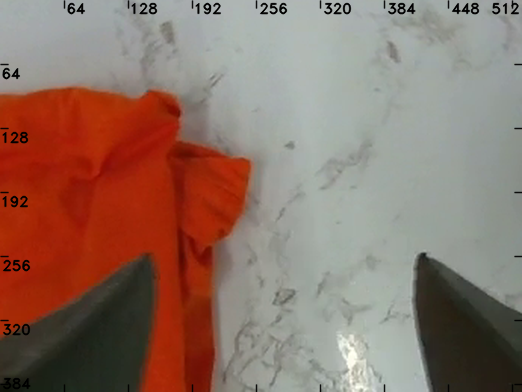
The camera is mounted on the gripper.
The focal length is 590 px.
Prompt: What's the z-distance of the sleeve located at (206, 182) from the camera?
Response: Approx. 29.6 cm.

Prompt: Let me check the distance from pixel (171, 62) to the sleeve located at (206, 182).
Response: Approx. 8.3 cm.

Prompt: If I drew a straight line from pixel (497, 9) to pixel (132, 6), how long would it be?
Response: Approx. 21.2 cm.

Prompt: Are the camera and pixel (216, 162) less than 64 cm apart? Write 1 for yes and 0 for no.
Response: 1

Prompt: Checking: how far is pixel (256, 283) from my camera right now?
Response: Approx. 31.6 cm.

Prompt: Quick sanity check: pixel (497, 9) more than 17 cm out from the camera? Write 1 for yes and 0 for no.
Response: 1

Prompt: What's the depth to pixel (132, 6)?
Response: Approx. 34.2 cm.

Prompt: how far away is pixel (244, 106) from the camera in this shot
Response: Approx. 33.1 cm.

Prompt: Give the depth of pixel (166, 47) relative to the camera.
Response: Approx. 33.8 cm.

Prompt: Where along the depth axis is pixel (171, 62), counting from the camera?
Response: Approx. 33.6 cm.

